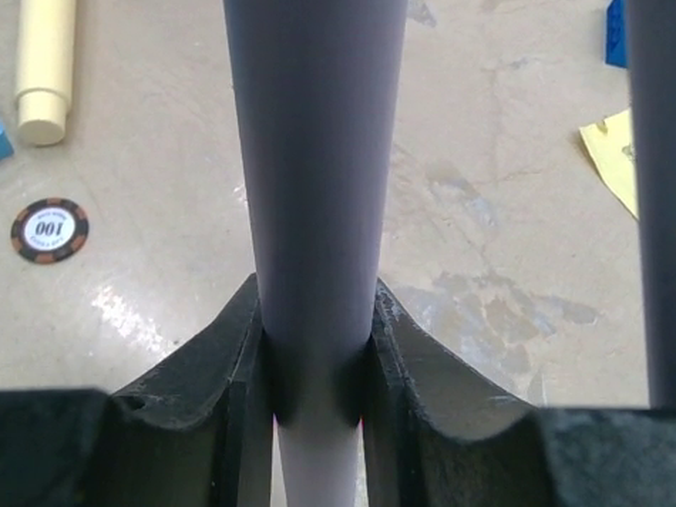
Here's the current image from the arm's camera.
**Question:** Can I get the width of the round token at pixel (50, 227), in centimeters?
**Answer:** 3.8 centimeters, roughly.

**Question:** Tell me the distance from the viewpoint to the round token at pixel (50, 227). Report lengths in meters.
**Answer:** Roughly 0.332 meters.

